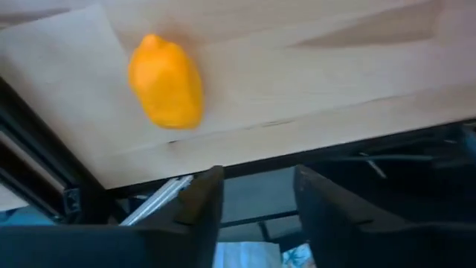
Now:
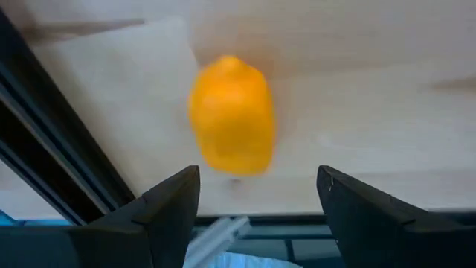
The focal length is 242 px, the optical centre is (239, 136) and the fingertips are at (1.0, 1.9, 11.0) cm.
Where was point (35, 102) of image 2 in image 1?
out of view
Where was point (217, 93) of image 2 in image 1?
[146, 66]
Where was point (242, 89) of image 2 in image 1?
[163, 61]
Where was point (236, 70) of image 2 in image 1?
[154, 46]
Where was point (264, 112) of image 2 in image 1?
[187, 77]
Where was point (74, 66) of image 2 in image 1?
[11, 53]
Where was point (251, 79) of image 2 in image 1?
[169, 52]
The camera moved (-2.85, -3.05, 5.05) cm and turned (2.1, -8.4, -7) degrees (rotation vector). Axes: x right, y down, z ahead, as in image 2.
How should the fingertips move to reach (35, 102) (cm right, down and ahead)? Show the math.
Match in image 1: out of view, so can't triangulate
Depth ~ 16.9 cm
Right of the camera ~ -14.5 cm
Down from the camera ~ -2.4 cm
From the fingertips = (right, down, depth) - fingertips = (-14.5, -2.4, 16.9) - (1.0, 1.9, 11.0) = (-15.5, -4.3, 5.9) cm
Would the fingertips close on that exact spot? no
